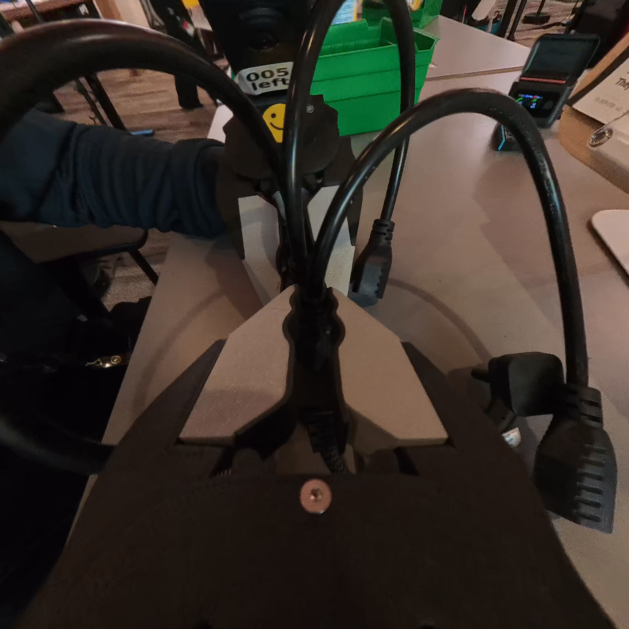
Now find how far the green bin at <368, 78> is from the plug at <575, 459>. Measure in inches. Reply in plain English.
The actual distance between the plug at <575, 459> and the green bin at <368, 78> is close to 18.4 inches.
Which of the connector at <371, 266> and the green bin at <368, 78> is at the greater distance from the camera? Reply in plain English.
Measured from the camera, the farther of the connector at <371, 266> and the green bin at <368, 78> is the green bin.
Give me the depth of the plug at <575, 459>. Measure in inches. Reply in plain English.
From the lens, the plug at <575, 459> is about 4.8 inches away.
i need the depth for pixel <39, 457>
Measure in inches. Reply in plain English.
Pixel <39, 457> lies at roughly 3.0 inches from the camera.
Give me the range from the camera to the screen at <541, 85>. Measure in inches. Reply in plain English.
Measured from the camera, the screen at <541, 85> is 14.7 inches away.
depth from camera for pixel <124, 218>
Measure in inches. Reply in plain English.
In camera coordinates, pixel <124, 218> has a depth of 11.7 inches.
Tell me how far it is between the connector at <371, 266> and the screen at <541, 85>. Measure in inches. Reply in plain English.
The connector at <371, 266> and the screen at <541, 85> are 17.2 inches apart.
